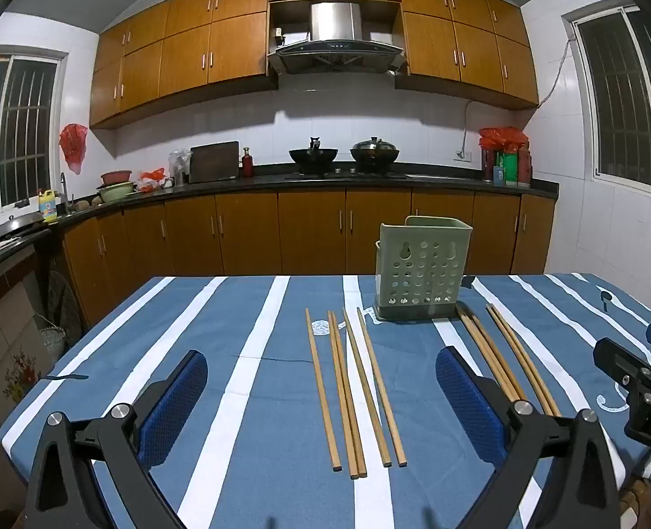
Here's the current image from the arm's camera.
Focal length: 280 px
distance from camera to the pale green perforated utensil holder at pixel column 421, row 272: 357 mm
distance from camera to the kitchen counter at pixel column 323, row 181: 1414 mm
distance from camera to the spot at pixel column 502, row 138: 1581 mm
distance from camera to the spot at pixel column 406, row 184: 1413 mm
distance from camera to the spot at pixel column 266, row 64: 1342 mm
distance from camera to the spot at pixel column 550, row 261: 1488 mm
